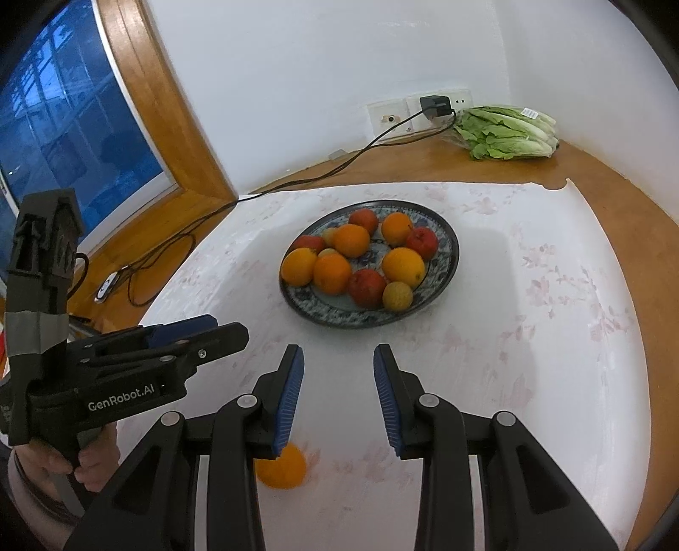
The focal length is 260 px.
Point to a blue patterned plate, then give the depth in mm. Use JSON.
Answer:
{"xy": [446, 250], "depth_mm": 225}

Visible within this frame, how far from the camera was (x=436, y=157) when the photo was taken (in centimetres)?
39.8

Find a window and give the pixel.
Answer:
(64, 127)

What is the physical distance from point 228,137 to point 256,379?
46.2 cm

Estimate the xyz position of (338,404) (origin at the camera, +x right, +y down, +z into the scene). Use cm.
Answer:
(-0.1, 8.5, 17.4)

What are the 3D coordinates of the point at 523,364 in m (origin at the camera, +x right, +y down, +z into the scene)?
(0.131, 0.057, 0.146)

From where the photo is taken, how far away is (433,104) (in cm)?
40.0

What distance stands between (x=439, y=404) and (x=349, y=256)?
186 mm

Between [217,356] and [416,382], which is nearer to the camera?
[416,382]

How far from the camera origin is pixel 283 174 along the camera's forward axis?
518 mm

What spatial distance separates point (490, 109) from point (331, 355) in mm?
497

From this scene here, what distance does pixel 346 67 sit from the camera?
38.4cm

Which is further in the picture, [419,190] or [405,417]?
[419,190]

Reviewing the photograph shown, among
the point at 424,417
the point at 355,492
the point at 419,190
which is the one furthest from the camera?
the point at 419,190

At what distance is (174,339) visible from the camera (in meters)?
0.160

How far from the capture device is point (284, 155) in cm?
49.0

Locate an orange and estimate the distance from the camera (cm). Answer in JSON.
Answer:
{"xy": [282, 467], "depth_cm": 12.6}

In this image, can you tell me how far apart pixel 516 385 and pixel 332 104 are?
541 millimetres

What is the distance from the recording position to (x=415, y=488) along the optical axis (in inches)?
4.70

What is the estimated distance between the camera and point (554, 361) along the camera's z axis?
13.6cm
